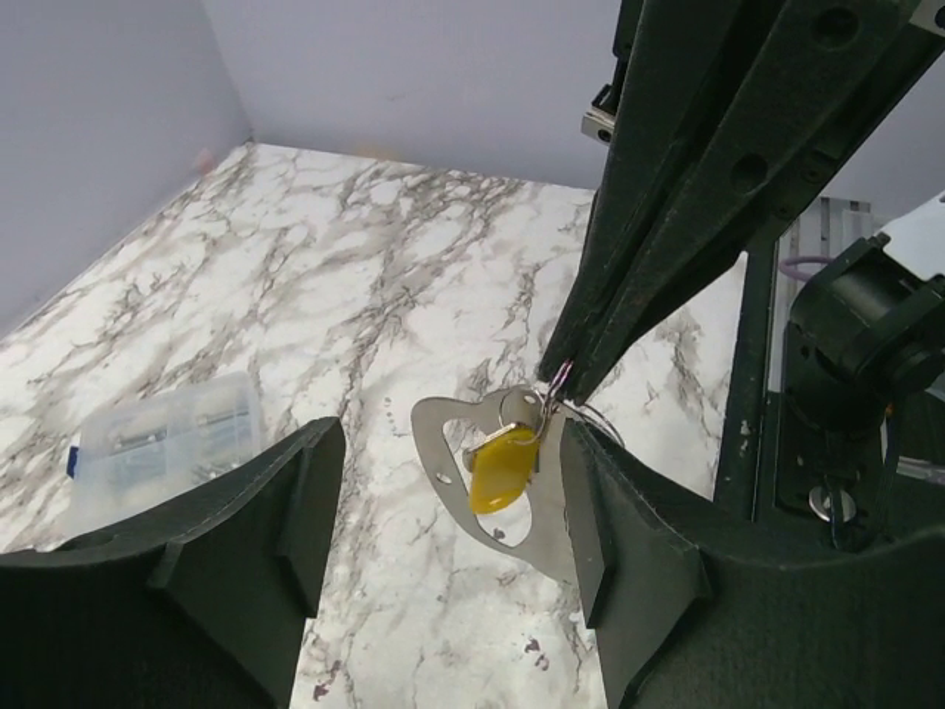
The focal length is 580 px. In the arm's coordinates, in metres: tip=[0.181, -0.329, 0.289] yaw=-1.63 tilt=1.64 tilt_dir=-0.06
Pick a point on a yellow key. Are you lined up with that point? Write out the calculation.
Yellow key: pixel (502, 470)
Going straight down, the gripper lands at: (501, 706)
Error right in the image ≈ 0.012 m
Error up in the image ≈ 0.015 m
Image right, in the arm's axes = (cos(yaw), sin(yaw)) = (cos(-1.63), sin(-1.63)) = (-0.059, -0.998)
Image up, in the arm's axes = (-sin(yaw), cos(yaw)) = (0.998, -0.059)
Move = error right × image right + error up × image up = 0.012 × (-0.059, -0.998) + 0.015 × (0.998, -0.059) = (0.014, -0.013) m
New position = tip + move = (0.181, -0.329) + (0.014, -0.013) = (0.195, -0.342) m
Length of the move = √(0.014² + (-0.013)²) = 0.019 m
Lined up (within 0.02 m)? 0.019 < 0.02, so yes
